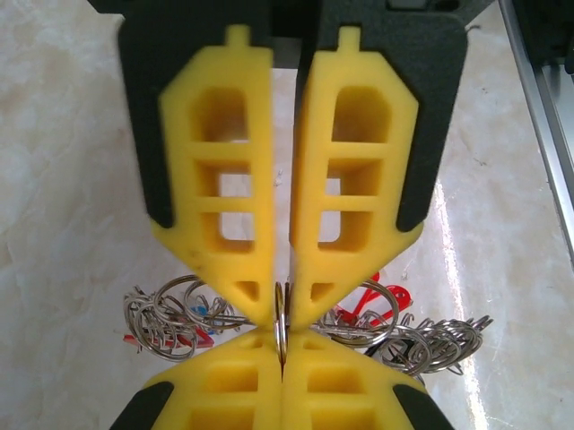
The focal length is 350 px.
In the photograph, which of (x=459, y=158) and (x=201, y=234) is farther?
(x=459, y=158)

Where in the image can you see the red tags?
(387, 299)

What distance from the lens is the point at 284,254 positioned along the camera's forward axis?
274 millimetres

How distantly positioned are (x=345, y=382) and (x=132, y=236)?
10.10 inches

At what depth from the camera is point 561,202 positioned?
270mm

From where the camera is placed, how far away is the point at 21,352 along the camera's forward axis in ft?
0.88

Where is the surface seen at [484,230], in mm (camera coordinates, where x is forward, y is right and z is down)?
(267, 155, 10)

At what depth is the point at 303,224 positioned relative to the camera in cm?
7.1

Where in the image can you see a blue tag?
(199,310)

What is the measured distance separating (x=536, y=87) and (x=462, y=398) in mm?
264

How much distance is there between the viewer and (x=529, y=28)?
31.5 cm

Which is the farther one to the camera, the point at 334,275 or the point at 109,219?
the point at 109,219

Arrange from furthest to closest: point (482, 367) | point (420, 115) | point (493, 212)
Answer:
point (493, 212) > point (482, 367) > point (420, 115)

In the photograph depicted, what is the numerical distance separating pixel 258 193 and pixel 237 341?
0.119 ft

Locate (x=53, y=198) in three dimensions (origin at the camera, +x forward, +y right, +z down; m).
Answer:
(0.306, -0.199, -0.017)

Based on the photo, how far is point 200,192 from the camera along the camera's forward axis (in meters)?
0.07

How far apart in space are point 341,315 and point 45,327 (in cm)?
22.8

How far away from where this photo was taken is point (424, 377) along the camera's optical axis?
0.24 m

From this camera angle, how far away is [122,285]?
277mm
